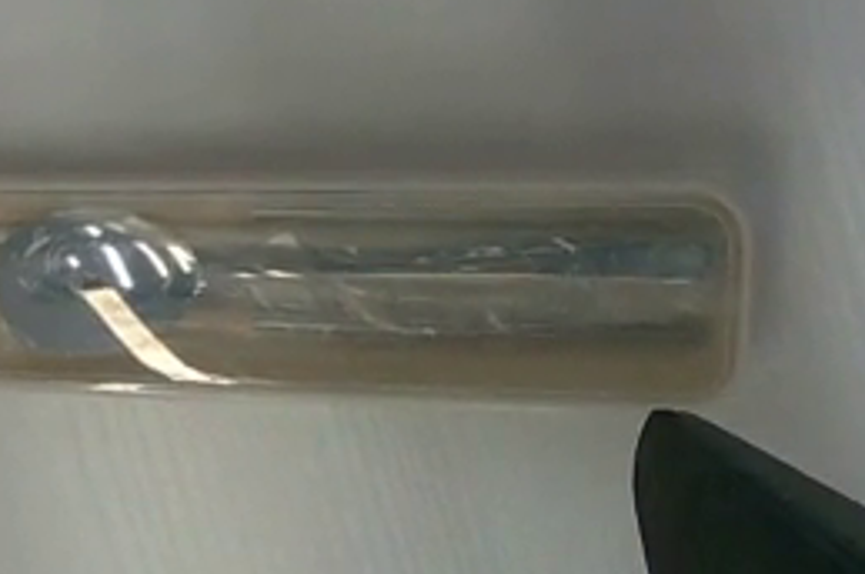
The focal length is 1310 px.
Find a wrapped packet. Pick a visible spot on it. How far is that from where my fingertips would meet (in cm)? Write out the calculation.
Where the fingertips would meet: pixel (261, 445), depth ~ 14.9 cm
Wrapped packet: pixel (315, 285), depth ~ 30.2 cm
Forward = object depth - fingertip depth = 30.2 - 14.9 = 15.3 cm
Right of the fingertips ~ 1.1 cm
Down from the fingertips ~ -1.7 cm
Total distance = sqrt(forward**2 + right**2 + down**2) = sqrt(15.3**2 + 1.1**2 + (-1.7)**2) = 15.4 cm
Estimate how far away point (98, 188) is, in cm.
30.7
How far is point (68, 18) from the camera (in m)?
0.317
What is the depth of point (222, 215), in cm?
30.3
